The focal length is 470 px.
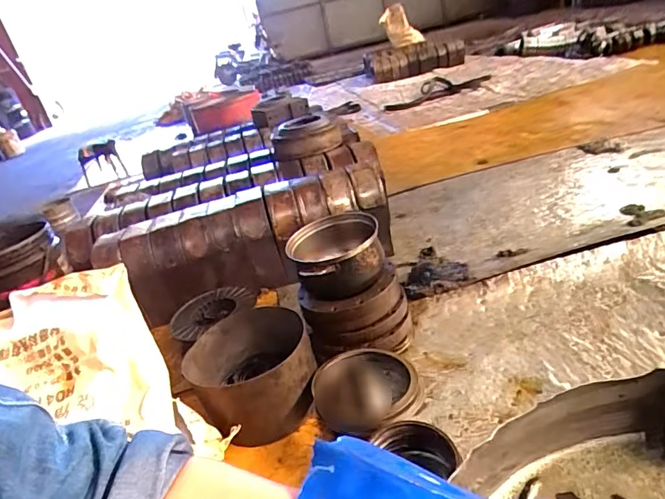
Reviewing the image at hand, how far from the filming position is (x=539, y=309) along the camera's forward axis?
1.092m

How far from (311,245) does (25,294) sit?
61.6 centimetres

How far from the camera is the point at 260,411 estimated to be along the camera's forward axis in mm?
943

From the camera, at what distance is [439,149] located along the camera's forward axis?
8.357ft

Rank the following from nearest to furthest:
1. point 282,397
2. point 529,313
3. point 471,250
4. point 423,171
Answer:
point 282,397
point 529,313
point 471,250
point 423,171

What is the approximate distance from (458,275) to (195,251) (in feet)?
2.479

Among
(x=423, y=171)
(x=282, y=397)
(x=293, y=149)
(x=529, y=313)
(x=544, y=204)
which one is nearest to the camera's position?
(x=282, y=397)

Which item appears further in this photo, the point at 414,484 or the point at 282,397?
the point at 282,397

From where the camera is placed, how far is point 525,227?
60.15 inches

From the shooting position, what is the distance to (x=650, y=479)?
0.437m

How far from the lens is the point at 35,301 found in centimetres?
97.8

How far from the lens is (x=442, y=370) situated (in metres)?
0.968

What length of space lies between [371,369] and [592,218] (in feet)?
3.281

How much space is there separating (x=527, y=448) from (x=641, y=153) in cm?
202.6

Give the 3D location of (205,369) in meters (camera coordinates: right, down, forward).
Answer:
(-0.282, 0.266, 1.038)

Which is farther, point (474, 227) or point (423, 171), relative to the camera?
point (423, 171)

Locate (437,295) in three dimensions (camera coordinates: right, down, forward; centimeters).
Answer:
(26.2, 11.5, 116.0)

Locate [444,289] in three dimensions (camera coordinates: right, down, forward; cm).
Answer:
(28.6, 10.1, 118.1)

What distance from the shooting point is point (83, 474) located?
274 mm

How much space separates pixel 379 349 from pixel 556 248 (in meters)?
0.688

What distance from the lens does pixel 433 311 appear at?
1.133m

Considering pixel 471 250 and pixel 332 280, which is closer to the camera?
pixel 332 280

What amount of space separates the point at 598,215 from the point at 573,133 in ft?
3.538
